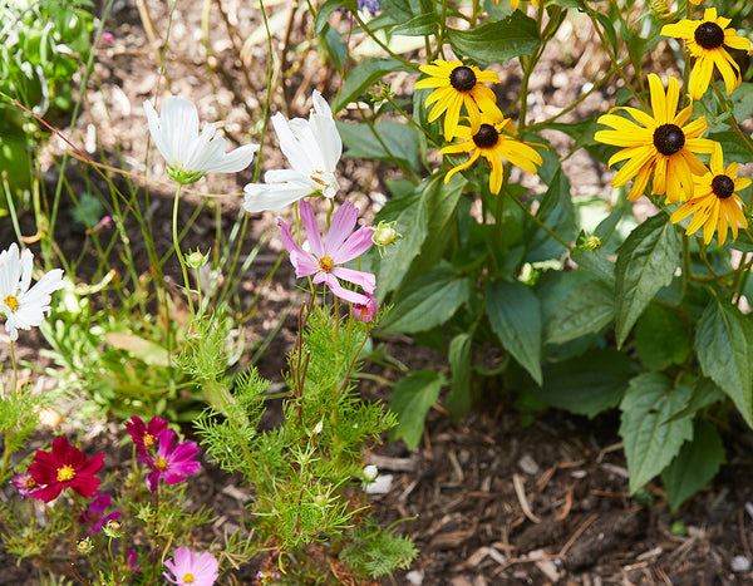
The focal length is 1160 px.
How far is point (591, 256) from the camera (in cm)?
83.7
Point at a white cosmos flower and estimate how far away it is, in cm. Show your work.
Pixel: (303, 158)
Endpoints: (260, 211), (331, 111)
Size in the image = √((331 - 260)² + (211 - 111)²) = 123 px
Real size ≈ 6.9 cm
Depth = focal length · real size / size in the image = 1160 · 6.9 / 123 = 65.1 cm
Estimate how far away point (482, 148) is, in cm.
74.7
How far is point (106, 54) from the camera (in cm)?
131.4
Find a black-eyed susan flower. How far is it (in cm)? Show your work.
Pixel: (658, 144)
Endpoints: (649, 75), (668, 201)
Size in the image = √((668 - 649)² + (201 - 75)²) = 127 px
Real size ≈ 7.9 cm
Depth = focal length · real size / size in the image = 1160 · 7.9 / 127 = 72.2 cm
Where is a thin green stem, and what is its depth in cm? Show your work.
Pixel: (178, 250)
Endpoints: (178, 183), (192, 315)
Size in the image = √((192 - 178)² + (315 - 183)²) = 133 px
Real size ≈ 7.2 cm
Depth = focal length · real size / size in the image = 1160 · 7.2 / 133 = 62.8 cm
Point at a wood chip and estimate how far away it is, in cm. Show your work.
Pixel: (522, 497)
Endpoints: (513, 474), (535, 522)
Size in the image = √((535 - 513)² + (522 - 474)²) = 53 px
Real size ≈ 4.6 cm
Depth = focal length · real size / size in the image = 1160 · 4.6 / 53 = 100.7 cm
